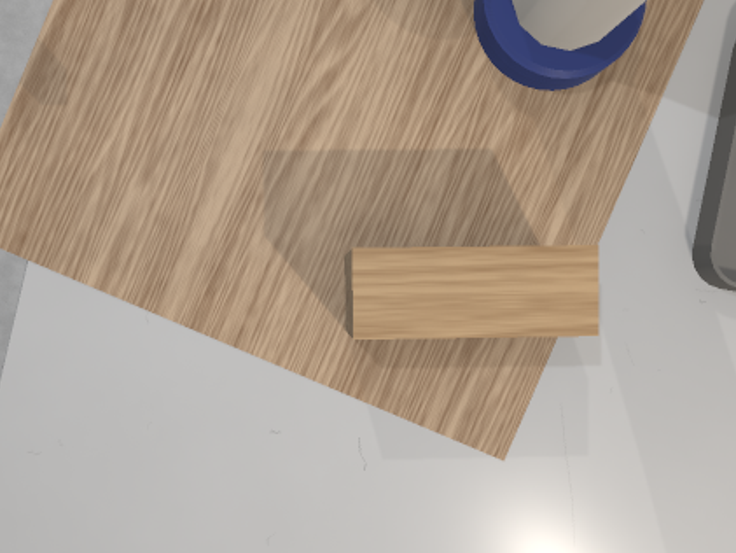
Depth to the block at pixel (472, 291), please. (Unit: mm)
251 millimetres
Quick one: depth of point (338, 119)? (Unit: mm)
305 millimetres
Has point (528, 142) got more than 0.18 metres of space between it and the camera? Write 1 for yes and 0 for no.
1
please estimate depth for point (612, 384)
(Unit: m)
0.319 metres
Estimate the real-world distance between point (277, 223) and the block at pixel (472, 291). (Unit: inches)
4.7 inches
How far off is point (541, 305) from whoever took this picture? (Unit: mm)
254 millimetres
